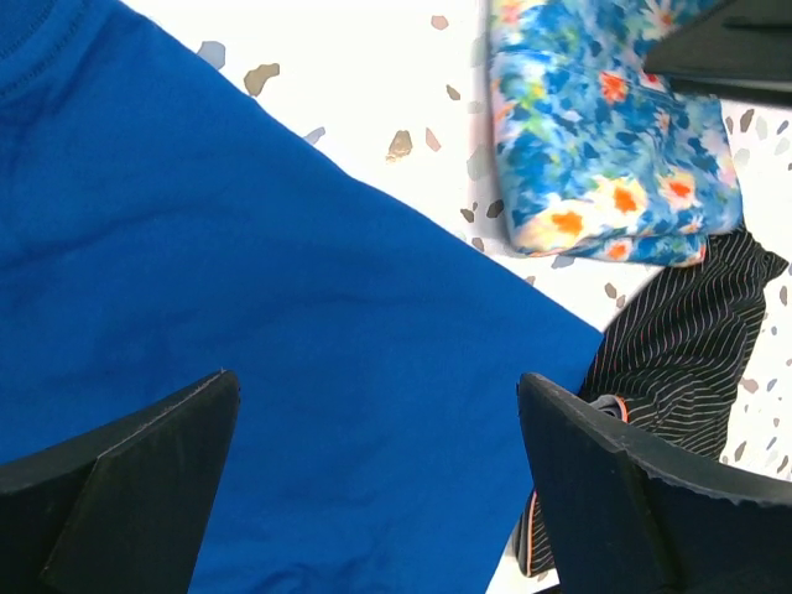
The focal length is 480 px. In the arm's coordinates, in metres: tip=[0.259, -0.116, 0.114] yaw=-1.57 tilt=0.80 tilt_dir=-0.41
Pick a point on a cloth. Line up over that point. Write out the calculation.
Cloth: at (616, 167)
Where the gripper would land: (310, 330)
Error right in the image ≈ 0.159 m
Error up in the image ≈ 0.084 m
Image right, in the arm's axes = (cos(yaw), sin(yaw)) = (cos(-1.57), sin(-1.57)) = (0.001, -1.000)
Image up, in the arm's axes = (-sin(yaw), cos(yaw)) = (1.000, 0.001)
Move = error right * image right + error up * image up = 0.159 * (0.001, -1.000) + 0.084 * (1.000, 0.001) = (0.084, -0.159) m
Goal = tip + move = (0.259, -0.116) + (0.084, -0.159) = (0.343, -0.275) m
Length of the move = sqrt(0.084^2 + (-0.159)^2) = 0.180 m
Lined up to begin with (within 0.02 m)? 0.180 >= 0.02, so no
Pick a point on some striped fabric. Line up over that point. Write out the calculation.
Striped fabric: at (675, 352)
Where the gripper would land: (310, 330)
Error right in the image ≈ 0.245 m
Error up in the image ≈ -0.029 m
Image right, in the arm's axes = (cos(yaw), sin(yaw)) = (cos(-1.57), sin(-1.57)) = (0.001, -1.000)
Image up, in the arm's axes = (-sin(yaw), cos(yaw)) = (1.000, 0.001)
Move = error right * image right + error up * image up = 0.245 * (0.001, -1.000) + (-0.029) * (1.000, 0.001) = (-0.029, -0.245) m
Goal = tip + move = (0.259, -0.116) + (-0.029, -0.245) = (0.230, -0.361) m
Length of the move = sqrt((-0.029)^2 + (-0.245)^2) = 0.247 m
Lined up to begin with (within 0.02 m)? 0.247 >= 0.02, so no
